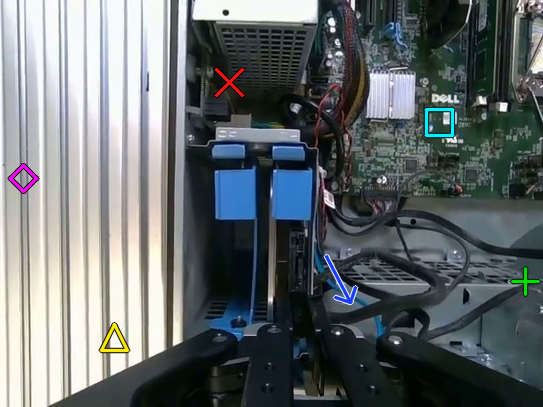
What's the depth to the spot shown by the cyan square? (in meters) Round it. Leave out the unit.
0.31

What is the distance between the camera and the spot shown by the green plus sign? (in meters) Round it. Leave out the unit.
0.25

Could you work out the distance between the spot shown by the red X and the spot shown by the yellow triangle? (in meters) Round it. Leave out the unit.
0.27

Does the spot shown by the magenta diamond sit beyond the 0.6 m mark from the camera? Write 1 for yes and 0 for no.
0

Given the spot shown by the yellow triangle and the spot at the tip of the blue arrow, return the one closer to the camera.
spot at the tip of the blue arrow

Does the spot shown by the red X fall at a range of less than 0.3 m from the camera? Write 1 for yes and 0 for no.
1

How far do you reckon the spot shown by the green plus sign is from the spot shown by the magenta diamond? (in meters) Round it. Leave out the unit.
0.45

